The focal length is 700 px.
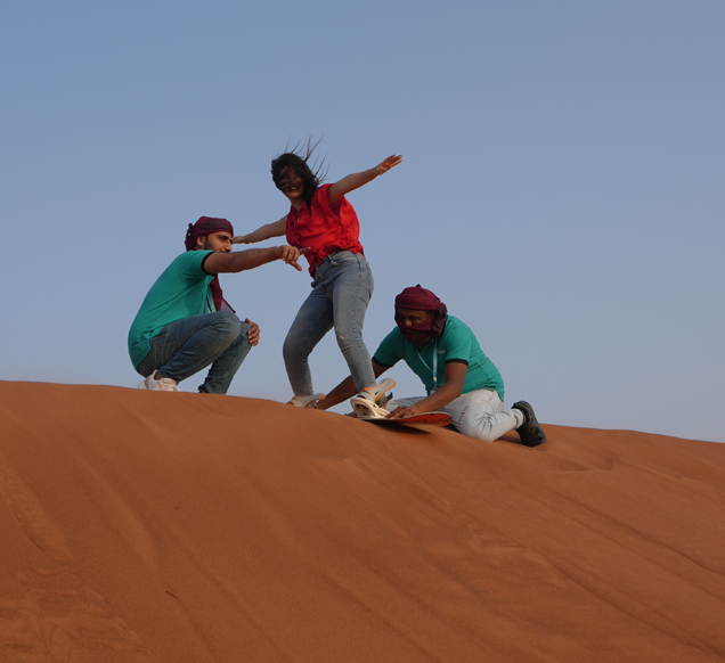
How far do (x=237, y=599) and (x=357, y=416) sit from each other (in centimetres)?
227

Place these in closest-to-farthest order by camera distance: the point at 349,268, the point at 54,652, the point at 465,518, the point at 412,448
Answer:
the point at 54,652 → the point at 465,518 → the point at 412,448 → the point at 349,268

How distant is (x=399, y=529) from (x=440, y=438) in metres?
1.32

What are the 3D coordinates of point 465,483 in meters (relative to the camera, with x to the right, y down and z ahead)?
(0.53, 0.79, 3.62)

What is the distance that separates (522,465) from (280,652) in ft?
7.75

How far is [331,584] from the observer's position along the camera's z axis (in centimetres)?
246

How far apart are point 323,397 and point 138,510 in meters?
2.57

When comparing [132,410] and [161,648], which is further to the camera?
[132,410]

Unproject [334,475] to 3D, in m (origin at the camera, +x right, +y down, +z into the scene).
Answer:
(-0.13, 0.67, 3.27)

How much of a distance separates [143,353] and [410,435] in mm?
2151

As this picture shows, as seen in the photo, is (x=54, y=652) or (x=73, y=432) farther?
(x=73, y=432)

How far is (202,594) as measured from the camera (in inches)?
88.8

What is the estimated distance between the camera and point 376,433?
3.99 meters

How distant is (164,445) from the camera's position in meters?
3.11

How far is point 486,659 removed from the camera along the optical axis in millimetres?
2184

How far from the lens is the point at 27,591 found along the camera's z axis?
2078mm

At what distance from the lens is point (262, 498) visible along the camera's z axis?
292 cm

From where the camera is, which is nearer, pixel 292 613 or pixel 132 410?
pixel 292 613

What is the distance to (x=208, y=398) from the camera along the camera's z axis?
154 inches

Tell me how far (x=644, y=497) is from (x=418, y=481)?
5.29 feet

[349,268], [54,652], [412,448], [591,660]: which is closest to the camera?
[54,652]

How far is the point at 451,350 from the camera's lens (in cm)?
502

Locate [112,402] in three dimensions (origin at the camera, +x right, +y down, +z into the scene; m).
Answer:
(-1.24, 0.35, 3.46)
